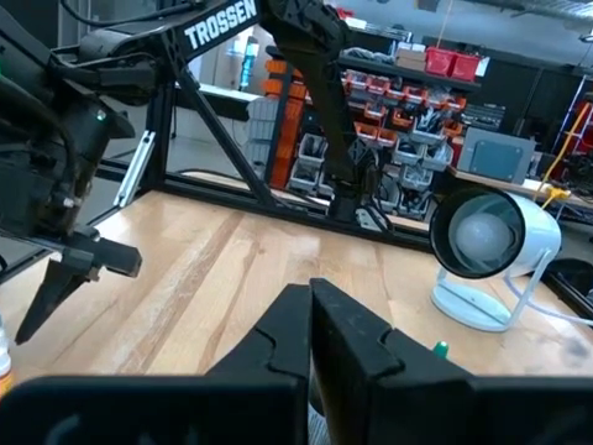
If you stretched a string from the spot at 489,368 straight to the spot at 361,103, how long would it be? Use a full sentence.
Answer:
The Euclidean distance from the spot at 489,368 to the spot at 361,103 measures 6.5 ft.
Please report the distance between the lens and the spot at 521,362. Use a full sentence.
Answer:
The spot at 521,362 sits 1.5 ft from the camera.
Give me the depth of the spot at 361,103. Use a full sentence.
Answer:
The depth of the spot at 361,103 is 7.4 ft.
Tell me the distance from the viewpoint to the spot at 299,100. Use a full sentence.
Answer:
The distance from the camera to the spot at 299,100 is 8.2 ft.
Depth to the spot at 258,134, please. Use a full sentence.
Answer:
The picture puts the spot at 258,134 at a depth of 8.9 ft.
